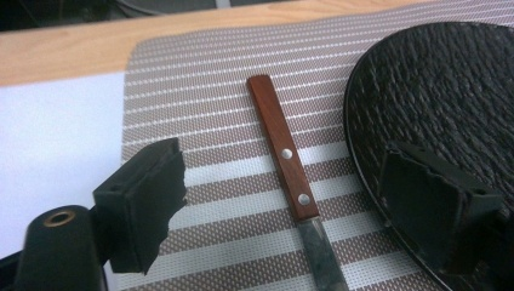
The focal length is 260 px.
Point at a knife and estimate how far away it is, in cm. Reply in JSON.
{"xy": [329, 279], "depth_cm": 12.3}
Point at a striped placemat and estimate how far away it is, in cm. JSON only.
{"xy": [230, 249], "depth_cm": 13.1}
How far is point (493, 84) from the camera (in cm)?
17.6
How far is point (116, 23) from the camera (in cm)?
25.8
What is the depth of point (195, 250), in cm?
13.0
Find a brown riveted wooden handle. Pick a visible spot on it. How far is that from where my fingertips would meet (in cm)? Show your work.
Where the fingertips would meet: at (280, 160), depth ≈ 11.2 cm
Brown riveted wooden handle: at (290, 169), depth ≈ 14.4 cm
Forward = object depth - fingertip depth = 14.4 - 11.2 = 3.2 cm
Right of the fingertips ≈ 0.8 cm
Down from the fingertips ≈ 0.6 cm
Total distance = sqrt(forward^2 + right^2 + down^2) = sqrt(3.2^2 + 0.8^2 + 0.6^2) = 3.4 cm
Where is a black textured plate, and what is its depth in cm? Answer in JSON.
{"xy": [429, 98], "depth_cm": 16.9}
